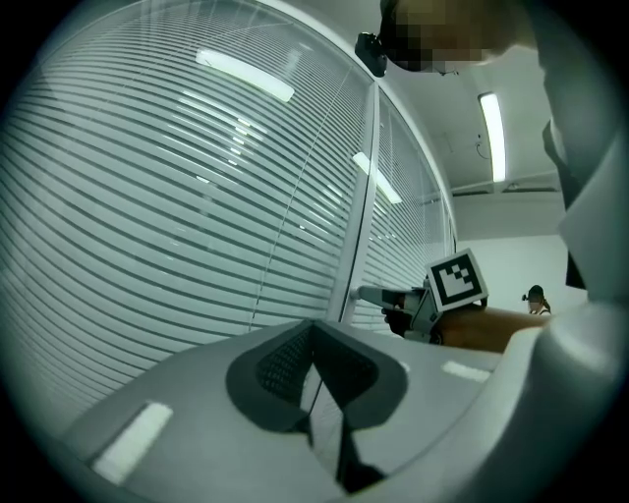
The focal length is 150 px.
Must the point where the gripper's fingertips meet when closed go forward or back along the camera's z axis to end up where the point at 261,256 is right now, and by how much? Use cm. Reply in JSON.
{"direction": "forward", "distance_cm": 11.2}

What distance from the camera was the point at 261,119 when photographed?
21.9 cm

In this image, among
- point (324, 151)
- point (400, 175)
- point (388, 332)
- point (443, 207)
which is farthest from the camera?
point (443, 207)

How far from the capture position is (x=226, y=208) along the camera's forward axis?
19.2 centimetres

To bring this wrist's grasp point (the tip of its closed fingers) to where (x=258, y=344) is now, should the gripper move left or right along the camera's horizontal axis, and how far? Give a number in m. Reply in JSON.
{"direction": "left", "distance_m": 0.036}

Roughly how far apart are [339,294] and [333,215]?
0.166 m

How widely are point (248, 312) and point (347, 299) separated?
0.588ft

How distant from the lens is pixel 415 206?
2.117 feet

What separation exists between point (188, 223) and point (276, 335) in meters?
0.188

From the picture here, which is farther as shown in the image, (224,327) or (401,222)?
(401,222)

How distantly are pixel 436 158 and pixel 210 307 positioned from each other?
237.2 cm

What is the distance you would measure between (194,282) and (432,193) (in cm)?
144.5

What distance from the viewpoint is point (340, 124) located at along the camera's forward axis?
34.8 cm

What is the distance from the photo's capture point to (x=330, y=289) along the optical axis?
0.975ft

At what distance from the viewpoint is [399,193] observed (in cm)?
53.5

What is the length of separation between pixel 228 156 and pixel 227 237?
0.129 meters

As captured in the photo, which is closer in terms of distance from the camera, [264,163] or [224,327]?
[224,327]

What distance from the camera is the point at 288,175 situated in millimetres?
254

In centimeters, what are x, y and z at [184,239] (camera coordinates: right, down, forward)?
(-17.0, -1.5, 15.8)

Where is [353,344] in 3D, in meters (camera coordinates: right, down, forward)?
(0.021, 0.050, 0.069)

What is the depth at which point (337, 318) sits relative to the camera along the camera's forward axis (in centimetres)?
27.0

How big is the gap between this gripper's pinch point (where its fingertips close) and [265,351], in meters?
0.058

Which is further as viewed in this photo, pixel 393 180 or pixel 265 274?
pixel 393 180

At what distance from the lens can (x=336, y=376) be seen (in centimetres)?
7.5

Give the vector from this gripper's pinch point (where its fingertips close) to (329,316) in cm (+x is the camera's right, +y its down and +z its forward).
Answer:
(2.3, 7.8, 16.8)

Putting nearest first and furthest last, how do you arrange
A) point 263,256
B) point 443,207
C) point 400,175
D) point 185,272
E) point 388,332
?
point 185,272, point 263,256, point 388,332, point 400,175, point 443,207

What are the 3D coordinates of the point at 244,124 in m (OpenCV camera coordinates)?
(-0.124, -0.224, 0.201)
